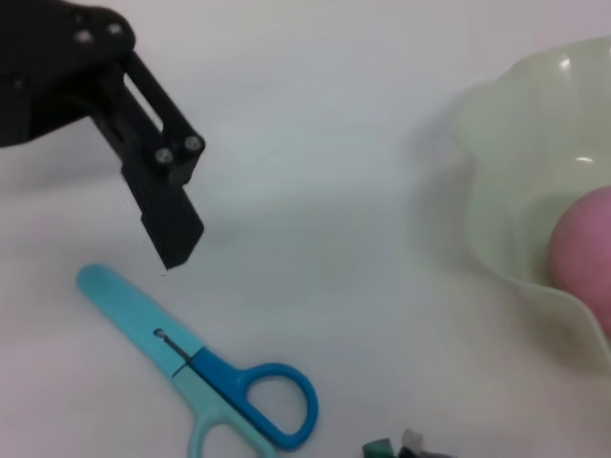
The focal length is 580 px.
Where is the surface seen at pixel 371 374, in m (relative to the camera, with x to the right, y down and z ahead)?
(0.024, 0.058, 0.235)

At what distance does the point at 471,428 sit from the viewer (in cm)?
22.3

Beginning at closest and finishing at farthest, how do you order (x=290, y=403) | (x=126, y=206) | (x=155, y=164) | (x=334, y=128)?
1. (x=155, y=164)
2. (x=290, y=403)
3. (x=126, y=206)
4. (x=334, y=128)

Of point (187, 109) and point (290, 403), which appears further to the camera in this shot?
point (187, 109)

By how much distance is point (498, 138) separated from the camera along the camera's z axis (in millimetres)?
271

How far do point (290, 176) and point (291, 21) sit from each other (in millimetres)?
145

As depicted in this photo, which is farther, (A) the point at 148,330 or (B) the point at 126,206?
(B) the point at 126,206

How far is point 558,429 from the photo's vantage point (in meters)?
0.23

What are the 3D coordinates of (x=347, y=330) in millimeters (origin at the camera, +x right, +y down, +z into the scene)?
(15, 43, 246)

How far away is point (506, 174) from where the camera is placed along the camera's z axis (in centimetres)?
27.6

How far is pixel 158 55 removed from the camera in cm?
35.9

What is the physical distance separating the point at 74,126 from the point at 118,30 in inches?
6.73

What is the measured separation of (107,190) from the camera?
0.947ft

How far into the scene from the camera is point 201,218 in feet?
0.92

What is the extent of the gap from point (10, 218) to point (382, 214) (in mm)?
177

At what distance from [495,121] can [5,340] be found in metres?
0.23

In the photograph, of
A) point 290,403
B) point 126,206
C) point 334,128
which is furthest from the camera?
point 334,128

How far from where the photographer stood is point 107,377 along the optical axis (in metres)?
0.23

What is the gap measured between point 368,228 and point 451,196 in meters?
0.05

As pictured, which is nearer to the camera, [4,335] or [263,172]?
[4,335]

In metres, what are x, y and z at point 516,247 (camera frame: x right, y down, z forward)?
(0.096, 0.008, 0.271)

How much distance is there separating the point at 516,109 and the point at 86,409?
0.752 ft

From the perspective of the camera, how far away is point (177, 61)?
357 mm
